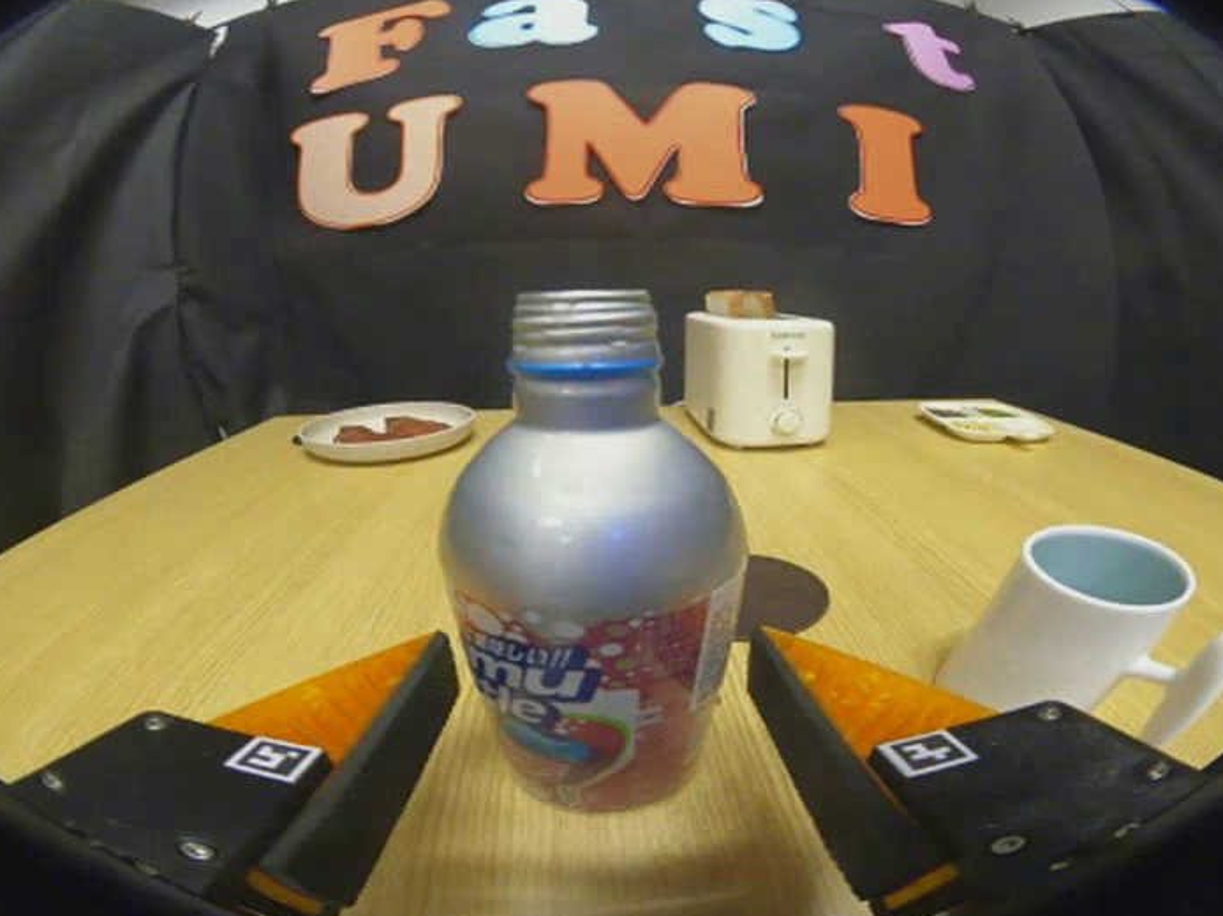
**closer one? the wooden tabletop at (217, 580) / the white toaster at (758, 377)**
The wooden tabletop

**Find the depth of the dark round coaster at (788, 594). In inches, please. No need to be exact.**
11 inches

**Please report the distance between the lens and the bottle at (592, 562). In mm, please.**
105 millimeters

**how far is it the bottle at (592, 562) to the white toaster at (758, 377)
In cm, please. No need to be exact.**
45 centimeters

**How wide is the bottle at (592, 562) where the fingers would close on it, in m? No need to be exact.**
0.06 meters

